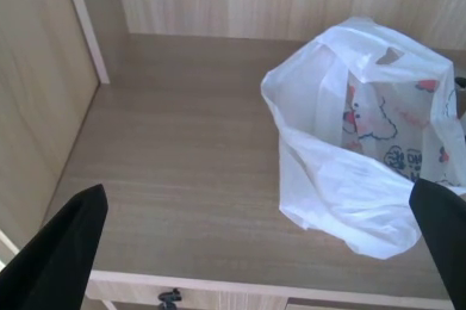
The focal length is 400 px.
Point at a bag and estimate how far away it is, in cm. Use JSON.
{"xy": [359, 93], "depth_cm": 59.1}
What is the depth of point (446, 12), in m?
0.614
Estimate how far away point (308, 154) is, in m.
0.446
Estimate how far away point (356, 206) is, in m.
0.420
